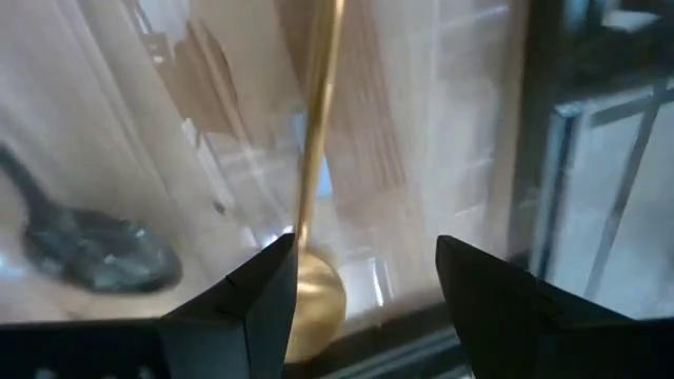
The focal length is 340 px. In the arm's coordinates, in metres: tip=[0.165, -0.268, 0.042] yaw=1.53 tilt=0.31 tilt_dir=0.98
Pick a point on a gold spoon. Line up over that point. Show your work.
Gold spoon: pixel (319, 316)
Going straight down, the gripper lands at: (337, 174)
Error right in the picture ≈ -0.011 m
Error up in the picture ≈ -0.087 m
Picture right, in the arm's axes = (cos(yaw), sin(yaw)) = (cos(1.53), sin(1.53)) = (0.041, 0.999)
Picture up, in the arm's axes = (-sin(yaw), cos(yaw)) = (-0.999, 0.041)
Move = error right × picture right + error up × picture up = -0.011 × (0.041, 0.999) + (-0.087) × (-0.999, 0.041) = (0.086, -0.015) m
Goal = tip + move = (0.165, -0.268) + (0.086, -0.015) = (0.251, -0.283) m
Length of the move = √(0.086² + (-0.015)²) = 0.087 m
Lined up before moving (within 0.02 m)? 0.087 ≥ 0.02, so no
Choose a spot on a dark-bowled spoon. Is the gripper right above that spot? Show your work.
Dark-bowled spoon: pixel (95, 251)
Going straight down, the gripper lands at: (337, 174)
Error right in the picture ≈ -0.103 m
Error up in the picture ≈ -0.021 m
Picture right, in the arm's axes = (cos(yaw), sin(yaw)) = (cos(1.53), sin(1.53)) = (0.041, 0.999)
Picture up, in the arm's axes = (-sin(yaw), cos(yaw)) = (-0.999, 0.041)
Move = error right × picture right + error up × picture up = -0.103 × (0.041, 0.999) + (-0.021) × (-0.999, 0.041) = (0.017, -0.104) m
Goal = tip + move = (0.165, -0.268) + (0.017, -0.104) = (0.182, -0.372) m
Length of the move = √(0.017² + (-0.104)²) = 0.105 m
Lined up (within 0.02 m)? 0.105 ≥ 0.02, so no
